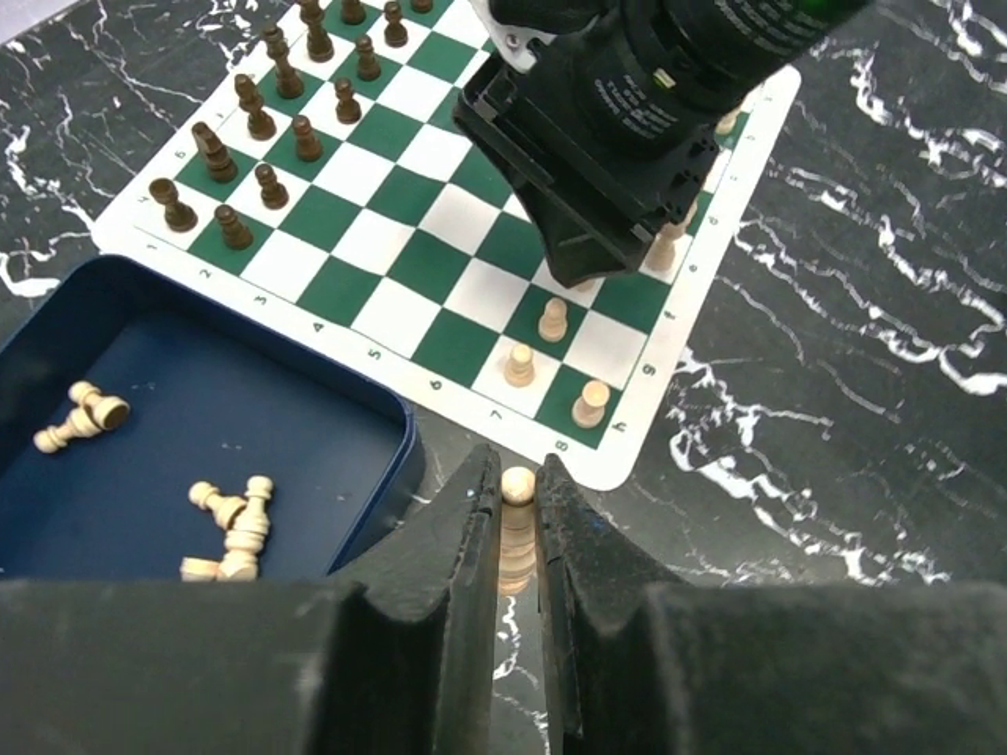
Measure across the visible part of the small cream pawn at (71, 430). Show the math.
True span ≈ 2.9 cm
Endpoints: (39, 451), (91, 418)
Apparent span = √((91 - 39)² + (451 - 418)²) = 62 px
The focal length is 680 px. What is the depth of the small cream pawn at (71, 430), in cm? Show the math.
Distance = focal length · true span / apparent span = 680 · 2.9 / 62 = 31.8 cm
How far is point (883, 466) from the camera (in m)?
0.361
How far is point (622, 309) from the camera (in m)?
0.386
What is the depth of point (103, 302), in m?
0.337
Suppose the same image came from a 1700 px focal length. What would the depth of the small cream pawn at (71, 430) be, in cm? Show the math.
Distance = focal length · true span / apparent span = 1700 · 2.9 / 62 = 79.5 cm
